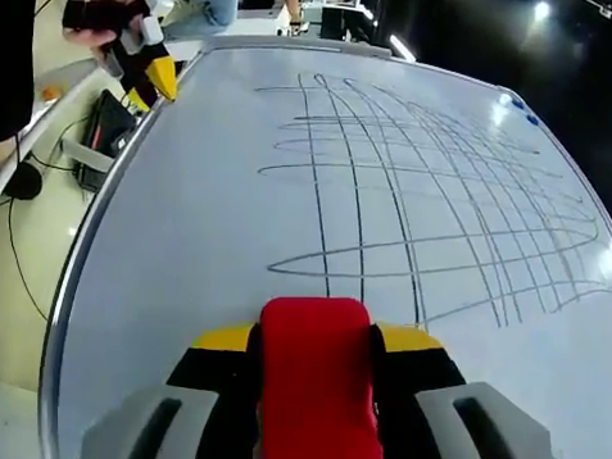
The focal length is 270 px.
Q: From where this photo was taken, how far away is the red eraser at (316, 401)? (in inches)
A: The camera is 3.8 in from the red eraser at (316, 401).
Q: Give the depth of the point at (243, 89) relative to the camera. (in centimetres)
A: I'd say 26.7 cm.
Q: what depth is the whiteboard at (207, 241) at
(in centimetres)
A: About 15.7 cm.
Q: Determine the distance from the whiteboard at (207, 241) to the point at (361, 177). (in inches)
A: About 4.7 in, straight-line.
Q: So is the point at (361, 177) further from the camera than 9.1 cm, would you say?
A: Yes.
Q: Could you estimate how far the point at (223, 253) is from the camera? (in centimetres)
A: The depth is 15.4 cm.
